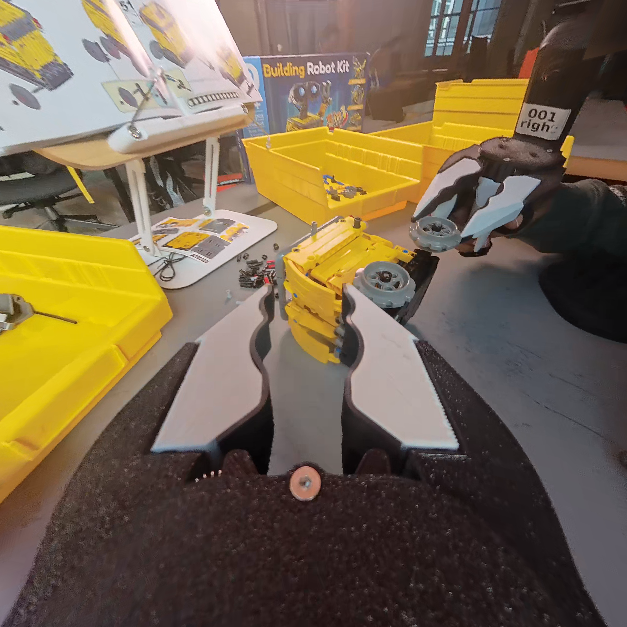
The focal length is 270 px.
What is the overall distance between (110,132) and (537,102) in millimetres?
389

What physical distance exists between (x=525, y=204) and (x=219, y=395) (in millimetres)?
278

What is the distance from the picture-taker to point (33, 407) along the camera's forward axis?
163 mm

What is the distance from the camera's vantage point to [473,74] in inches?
132.57

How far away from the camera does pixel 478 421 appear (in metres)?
0.068

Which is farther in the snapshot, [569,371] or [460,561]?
[569,371]

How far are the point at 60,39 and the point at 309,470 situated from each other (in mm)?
357

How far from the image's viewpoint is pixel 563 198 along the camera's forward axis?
29.8 cm

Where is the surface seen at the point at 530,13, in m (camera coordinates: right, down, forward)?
(2.688, -3.714, 3.332)

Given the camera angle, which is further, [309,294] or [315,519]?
[309,294]

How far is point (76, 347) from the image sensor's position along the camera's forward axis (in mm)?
269

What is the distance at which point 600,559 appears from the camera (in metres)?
0.145

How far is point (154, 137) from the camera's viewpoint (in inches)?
10.31

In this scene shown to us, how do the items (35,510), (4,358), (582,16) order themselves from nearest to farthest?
(35,510)
(582,16)
(4,358)

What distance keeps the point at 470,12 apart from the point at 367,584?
5.859 m

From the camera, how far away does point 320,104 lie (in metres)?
0.610

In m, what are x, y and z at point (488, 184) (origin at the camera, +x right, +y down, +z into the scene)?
(0.180, -0.133, 0.277)

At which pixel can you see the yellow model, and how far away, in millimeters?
[322,272], 209 millimeters
